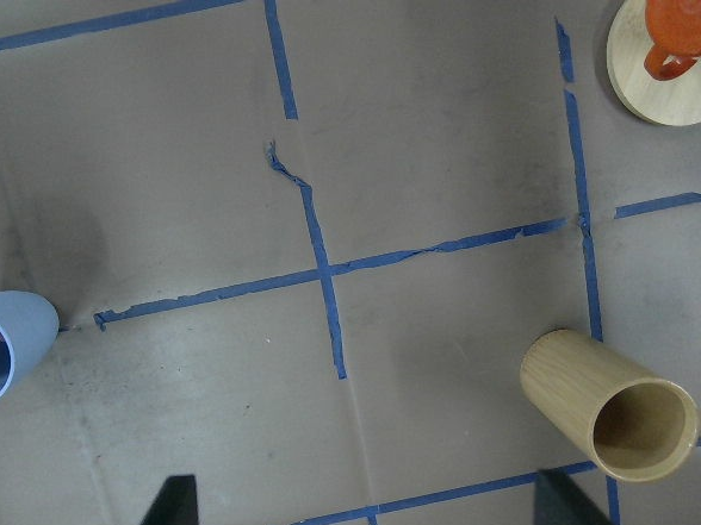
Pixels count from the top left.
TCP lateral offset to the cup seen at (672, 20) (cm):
20.2 to the right
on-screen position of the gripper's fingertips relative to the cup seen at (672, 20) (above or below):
below
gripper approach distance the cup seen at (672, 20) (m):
0.192
